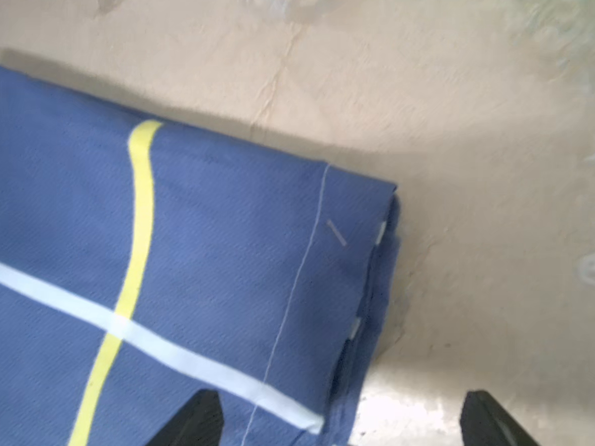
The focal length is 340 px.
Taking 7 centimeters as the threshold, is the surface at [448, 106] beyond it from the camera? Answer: Yes.
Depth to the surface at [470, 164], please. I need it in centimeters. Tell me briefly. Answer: Roughly 12.6 centimeters from the viewpoint.
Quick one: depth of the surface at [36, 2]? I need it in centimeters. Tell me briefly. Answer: Roughly 19.1 centimeters.
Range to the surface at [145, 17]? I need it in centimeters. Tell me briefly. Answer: 17.2 centimeters from the camera.
